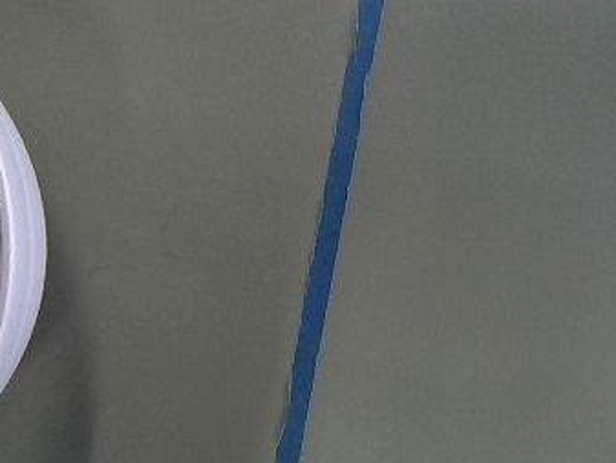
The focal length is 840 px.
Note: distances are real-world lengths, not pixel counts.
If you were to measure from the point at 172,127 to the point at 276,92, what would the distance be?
4.5cm

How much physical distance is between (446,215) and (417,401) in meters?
0.077

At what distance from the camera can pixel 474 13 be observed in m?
0.340

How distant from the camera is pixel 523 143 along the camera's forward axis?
0.336 meters

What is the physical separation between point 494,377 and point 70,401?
0.576 ft

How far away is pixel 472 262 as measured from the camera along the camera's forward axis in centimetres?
33.8

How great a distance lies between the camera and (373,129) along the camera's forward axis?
344mm

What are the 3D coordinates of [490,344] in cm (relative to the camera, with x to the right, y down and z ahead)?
(7.4, 4.6, 33.6)

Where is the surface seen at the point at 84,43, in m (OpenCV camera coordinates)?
(-0.090, -0.076, 0.359)

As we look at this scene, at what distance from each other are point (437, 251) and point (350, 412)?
0.075 m

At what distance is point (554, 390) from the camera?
0.332 m

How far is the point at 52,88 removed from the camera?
1.181 ft

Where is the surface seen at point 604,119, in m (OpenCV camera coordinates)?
(0.118, -0.045, 0.333)

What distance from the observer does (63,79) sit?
0.359 m

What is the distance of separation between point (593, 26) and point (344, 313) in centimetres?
15.2

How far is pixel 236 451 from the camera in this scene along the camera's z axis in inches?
13.69

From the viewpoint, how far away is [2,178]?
0.879 feet

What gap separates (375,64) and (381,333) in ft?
0.356
